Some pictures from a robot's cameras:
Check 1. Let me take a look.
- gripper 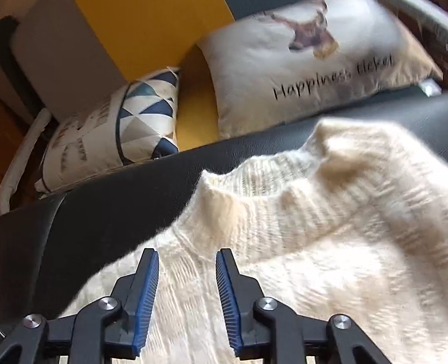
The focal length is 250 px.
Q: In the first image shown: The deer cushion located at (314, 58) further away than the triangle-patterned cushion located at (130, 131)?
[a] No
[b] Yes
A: [a] No
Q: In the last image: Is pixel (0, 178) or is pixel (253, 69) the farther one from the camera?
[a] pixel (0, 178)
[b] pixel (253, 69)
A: [a] pixel (0, 178)
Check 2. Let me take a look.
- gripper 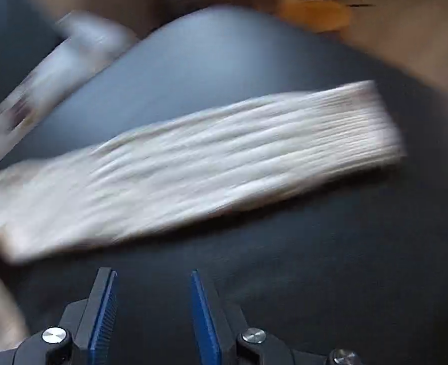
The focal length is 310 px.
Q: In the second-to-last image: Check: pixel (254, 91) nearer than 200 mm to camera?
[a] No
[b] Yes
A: [a] No
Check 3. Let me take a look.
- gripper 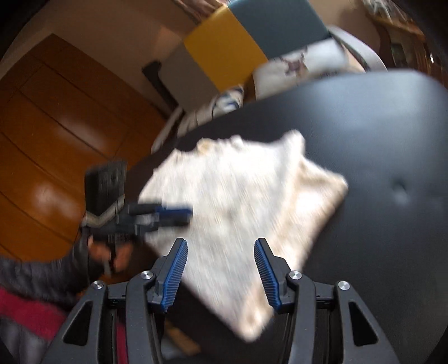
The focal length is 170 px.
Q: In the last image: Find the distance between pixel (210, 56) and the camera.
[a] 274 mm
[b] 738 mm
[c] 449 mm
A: [b] 738 mm
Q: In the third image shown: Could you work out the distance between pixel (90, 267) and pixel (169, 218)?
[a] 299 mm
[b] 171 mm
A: [b] 171 mm
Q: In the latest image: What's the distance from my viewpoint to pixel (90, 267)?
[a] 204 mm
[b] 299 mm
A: [a] 204 mm
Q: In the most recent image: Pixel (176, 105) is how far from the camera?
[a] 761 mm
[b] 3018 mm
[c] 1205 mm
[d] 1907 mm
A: [c] 1205 mm
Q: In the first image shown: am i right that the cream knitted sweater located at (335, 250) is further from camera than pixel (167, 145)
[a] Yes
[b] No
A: [b] No
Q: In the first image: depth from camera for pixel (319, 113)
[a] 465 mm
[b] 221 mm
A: [a] 465 mm
